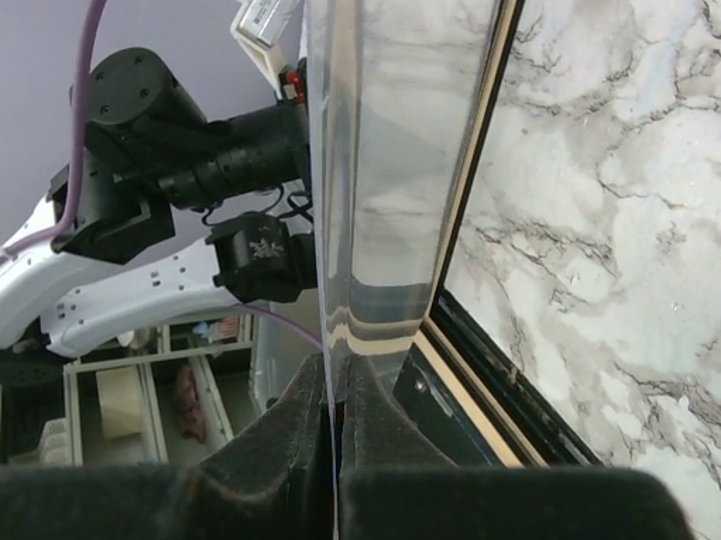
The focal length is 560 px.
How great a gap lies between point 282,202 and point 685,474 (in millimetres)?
472

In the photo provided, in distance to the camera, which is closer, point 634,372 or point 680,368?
point 680,368

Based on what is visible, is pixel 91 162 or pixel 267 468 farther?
pixel 91 162

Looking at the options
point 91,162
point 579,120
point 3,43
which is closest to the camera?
point 579,120

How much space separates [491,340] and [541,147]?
15.0 centimetres

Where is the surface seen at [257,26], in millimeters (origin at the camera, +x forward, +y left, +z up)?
(355, 65, 155)

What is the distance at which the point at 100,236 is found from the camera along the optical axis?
409mm

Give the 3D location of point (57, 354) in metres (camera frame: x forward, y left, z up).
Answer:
(0.557, 0.307, -0.086)

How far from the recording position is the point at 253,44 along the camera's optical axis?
36.1 cm

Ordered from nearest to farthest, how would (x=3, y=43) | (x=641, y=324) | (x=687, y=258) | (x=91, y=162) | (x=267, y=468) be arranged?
(x=267, y=468) < (x=687, y=258) < (x=641, y=324) < (x=91, y=162) < (x=3, y=43)

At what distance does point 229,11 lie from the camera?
2.334 feet

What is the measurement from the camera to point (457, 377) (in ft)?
1.46

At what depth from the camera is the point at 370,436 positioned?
0.09 m

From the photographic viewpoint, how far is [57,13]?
2.094 feet

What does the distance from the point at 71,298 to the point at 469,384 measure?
0.40 m

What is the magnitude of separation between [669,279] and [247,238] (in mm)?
387

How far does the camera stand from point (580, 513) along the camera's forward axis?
31 millimetres

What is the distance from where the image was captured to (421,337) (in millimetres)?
488

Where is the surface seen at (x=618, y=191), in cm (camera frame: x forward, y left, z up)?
(30.9, -14.5, 4.4)

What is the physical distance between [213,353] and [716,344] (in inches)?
111.38

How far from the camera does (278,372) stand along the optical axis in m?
0.96

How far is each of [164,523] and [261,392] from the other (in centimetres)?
107.3
